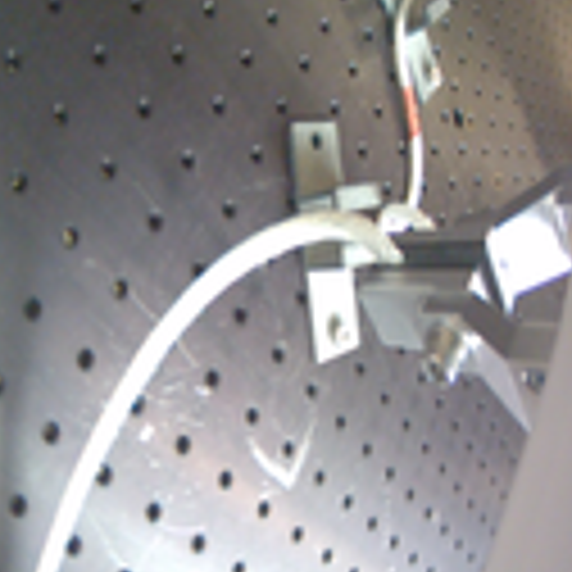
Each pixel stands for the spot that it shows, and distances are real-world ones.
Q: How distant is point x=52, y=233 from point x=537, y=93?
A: Measured in 3D, the distance from point x=537, y=93 to point x=52, y=233 is 43.6cm.
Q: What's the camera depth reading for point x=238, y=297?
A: The range from the camera to point x=238, y=297 is 21.1cm.
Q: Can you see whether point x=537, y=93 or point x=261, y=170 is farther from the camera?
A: Of point x=537, y=93 and point x=261, y=170, the more remote from the camera is point x=537, y=93.
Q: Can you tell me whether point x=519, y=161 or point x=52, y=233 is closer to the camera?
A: Between point x=519, y=161 and point x=52, y=233, the one more in the foreground is point x=52, y=233.
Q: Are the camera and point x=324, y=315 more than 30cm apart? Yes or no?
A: no
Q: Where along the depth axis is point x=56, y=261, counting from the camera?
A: Relative to the camera, point x=56, y=261 sits at a depth of 16.4cm.
